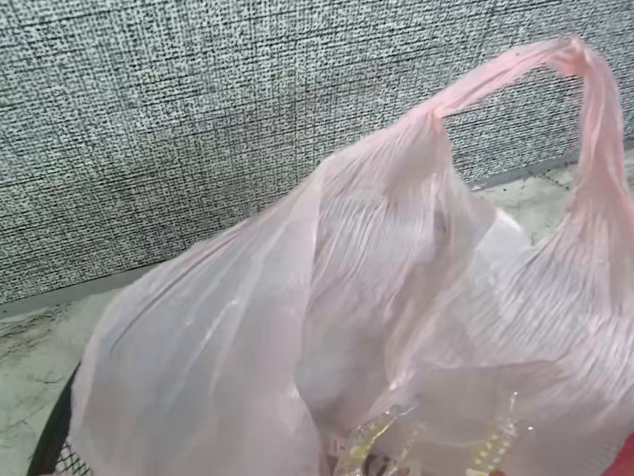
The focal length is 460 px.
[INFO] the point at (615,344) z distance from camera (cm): 17.6
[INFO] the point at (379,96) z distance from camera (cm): 47.6
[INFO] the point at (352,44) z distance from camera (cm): 42.7
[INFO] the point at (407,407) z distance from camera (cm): 24.6
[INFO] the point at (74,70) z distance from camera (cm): 35.8
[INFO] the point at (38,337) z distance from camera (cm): 42.7
